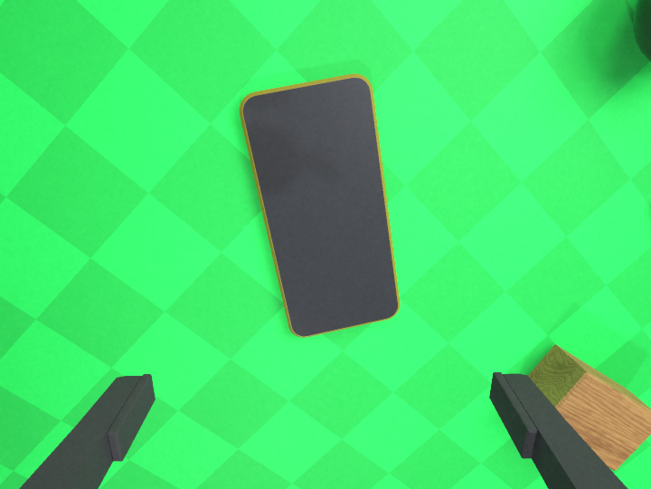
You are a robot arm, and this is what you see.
[INFO] viewer distance to the block at (594, 406): 29.0cm
[INFO] viewer distance to the phone at (324, 202): 25.0cm
[INFO] viewer distance to the spot at (152, 232): 25.1cm
[INFO] viewer distance to the spot at (363, 263): 26.5cm
[INFO] viewer distance to the spot at (649, 390): 34.0cm
[INFO] viewer distance to the spot at (641, 263): 30.1cm
